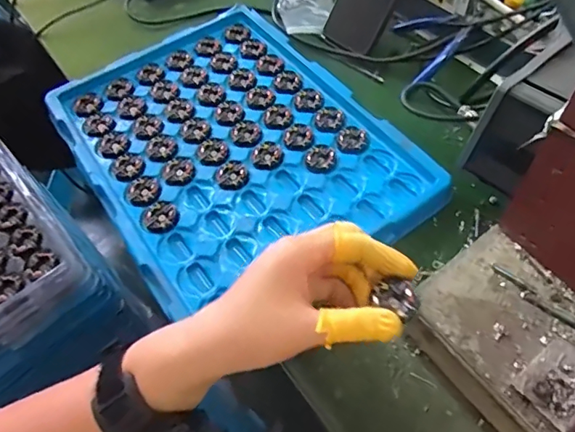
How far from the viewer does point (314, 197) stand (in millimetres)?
463

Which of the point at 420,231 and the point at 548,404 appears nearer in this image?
the point at 548,404

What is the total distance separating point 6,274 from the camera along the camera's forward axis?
0.497 meters

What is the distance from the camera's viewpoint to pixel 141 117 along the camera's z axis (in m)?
0.541

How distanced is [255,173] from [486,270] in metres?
0.234

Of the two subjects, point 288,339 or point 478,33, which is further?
point 478,33

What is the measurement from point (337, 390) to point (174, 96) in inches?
14.49

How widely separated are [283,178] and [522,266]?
232 mm

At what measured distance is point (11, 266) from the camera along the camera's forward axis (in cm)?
50.3

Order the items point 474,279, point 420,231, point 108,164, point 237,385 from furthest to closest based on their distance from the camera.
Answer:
point 237,385 → point 108,164 → point 420,231 → point 474,279

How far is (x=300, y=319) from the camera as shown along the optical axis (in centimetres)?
29.0

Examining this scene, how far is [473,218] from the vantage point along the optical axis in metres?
0.438

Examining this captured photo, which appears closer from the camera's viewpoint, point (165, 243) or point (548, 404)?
point (548, 404)

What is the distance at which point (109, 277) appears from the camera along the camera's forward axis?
588mm

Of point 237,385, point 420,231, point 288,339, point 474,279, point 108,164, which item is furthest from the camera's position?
point 237,385

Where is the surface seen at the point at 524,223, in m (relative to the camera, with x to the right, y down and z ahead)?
(0.177, 0.005, 0.357)

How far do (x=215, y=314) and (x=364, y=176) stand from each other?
231mm

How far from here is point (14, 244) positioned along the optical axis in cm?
51.3

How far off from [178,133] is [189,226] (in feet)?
0.391

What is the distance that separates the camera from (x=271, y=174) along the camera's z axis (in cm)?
48.3

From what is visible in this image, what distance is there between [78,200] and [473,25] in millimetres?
1118

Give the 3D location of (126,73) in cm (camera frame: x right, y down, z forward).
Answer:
(-18.9, -16.8, 58.0)

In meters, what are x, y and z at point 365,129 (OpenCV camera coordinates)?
(0.081, -0.089, 0.497)
